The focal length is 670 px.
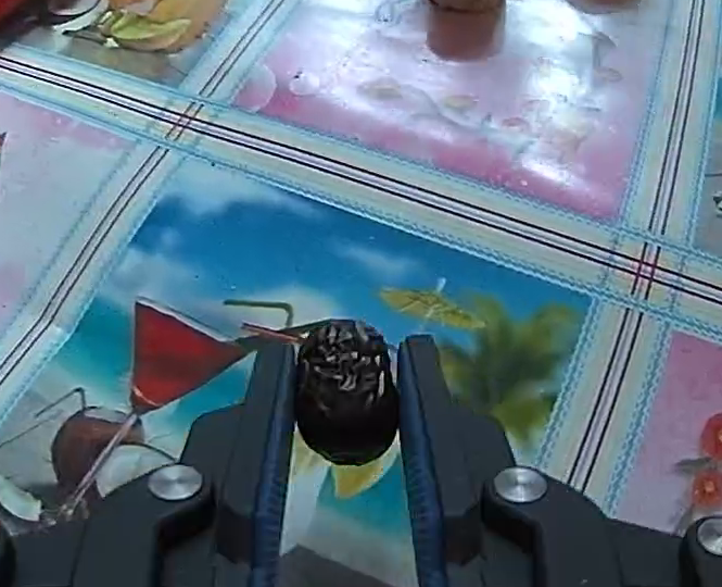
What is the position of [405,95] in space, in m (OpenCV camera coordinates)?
(0.014, -0.059, 0.193)

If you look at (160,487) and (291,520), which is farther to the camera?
(291,520)

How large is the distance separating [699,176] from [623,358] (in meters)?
0.060

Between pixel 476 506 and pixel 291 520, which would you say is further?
pixel 291 520

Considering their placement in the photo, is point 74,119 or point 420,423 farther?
point 74,119

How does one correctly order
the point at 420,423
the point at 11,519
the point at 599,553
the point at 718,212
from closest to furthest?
the point at 599,553 → the point at 420,423 → the point at 11,519 → the point at 718,212

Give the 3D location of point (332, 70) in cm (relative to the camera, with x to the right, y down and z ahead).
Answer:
(-0.9, -6.9, 20.0)

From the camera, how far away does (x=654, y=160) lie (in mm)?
174

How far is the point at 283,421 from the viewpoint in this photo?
0.095 metres

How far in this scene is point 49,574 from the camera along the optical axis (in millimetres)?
67

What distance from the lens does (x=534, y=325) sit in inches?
6.19

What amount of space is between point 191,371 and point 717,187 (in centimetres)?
15.0

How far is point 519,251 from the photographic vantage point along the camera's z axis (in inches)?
6.55

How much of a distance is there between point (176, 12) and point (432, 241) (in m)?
0.136

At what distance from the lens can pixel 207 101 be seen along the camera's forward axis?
20.1 centimetres

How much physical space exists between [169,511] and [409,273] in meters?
0.104

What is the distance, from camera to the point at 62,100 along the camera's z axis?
0.210 meters

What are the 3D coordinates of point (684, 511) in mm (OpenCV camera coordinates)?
(72, 51, 133)

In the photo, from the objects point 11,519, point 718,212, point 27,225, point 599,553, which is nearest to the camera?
point 599,553

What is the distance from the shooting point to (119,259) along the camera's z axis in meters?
0.178

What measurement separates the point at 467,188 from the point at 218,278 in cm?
7.0

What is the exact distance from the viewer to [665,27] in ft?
0.644

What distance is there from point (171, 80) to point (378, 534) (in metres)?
0.155
